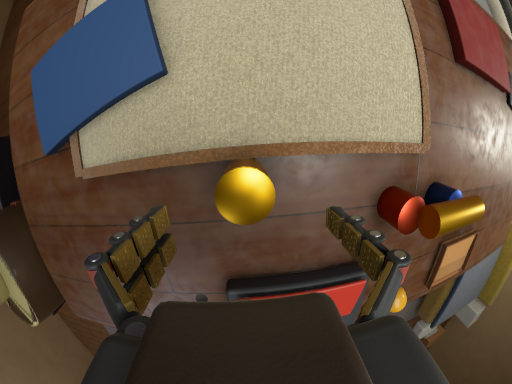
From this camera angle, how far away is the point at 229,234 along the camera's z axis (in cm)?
29.0

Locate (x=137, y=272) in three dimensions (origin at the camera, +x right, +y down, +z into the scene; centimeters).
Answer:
(-7.6, 5.2, 11.0)

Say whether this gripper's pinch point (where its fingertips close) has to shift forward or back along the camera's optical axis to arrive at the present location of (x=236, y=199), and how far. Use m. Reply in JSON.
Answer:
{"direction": "forward", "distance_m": 0.029}

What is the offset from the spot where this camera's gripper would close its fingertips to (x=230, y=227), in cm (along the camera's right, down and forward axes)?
(-3.0, 2.4, 12.0)

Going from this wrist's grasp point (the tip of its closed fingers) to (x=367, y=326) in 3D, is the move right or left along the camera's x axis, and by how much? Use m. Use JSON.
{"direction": "right", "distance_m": 0.035}

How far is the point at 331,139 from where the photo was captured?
0.248 m

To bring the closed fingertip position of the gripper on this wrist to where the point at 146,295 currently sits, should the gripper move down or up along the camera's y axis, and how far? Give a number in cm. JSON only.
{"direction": "down", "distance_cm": 3.9}

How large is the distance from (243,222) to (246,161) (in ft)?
0.224

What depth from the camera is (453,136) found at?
0.851 ft

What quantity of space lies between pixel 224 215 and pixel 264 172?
59 millimetres

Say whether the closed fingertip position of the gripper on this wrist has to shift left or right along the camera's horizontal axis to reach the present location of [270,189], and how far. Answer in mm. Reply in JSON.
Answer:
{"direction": "right", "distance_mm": 20}

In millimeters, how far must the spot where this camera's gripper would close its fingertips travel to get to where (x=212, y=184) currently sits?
119

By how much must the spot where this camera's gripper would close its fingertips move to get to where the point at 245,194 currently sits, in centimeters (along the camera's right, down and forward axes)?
(-0.4, -2.4, 2.8)

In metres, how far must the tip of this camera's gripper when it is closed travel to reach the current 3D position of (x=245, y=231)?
0.127

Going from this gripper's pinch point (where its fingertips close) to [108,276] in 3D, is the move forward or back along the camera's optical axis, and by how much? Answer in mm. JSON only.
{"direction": "back", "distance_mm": 99}

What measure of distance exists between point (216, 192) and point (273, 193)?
55mm

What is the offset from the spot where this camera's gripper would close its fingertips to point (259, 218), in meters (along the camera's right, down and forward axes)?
(0.010, 0.000, 0.039)

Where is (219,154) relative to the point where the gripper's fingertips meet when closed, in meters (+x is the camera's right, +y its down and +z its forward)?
(-0.038, -0.072, 0.077)

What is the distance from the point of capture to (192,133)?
23.8cm

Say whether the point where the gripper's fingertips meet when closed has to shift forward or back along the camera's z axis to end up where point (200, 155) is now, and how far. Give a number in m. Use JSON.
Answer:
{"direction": "forward", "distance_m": 0.076}
